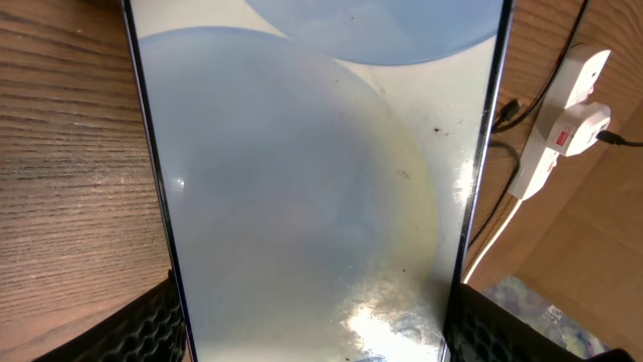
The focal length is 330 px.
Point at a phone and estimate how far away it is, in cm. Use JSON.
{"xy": [317, 100], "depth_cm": 6.9}
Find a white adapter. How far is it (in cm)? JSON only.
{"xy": [570, 120], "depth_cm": 35.6}
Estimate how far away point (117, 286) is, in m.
0.18
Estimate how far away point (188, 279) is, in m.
0.08
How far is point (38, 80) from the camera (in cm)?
11.8
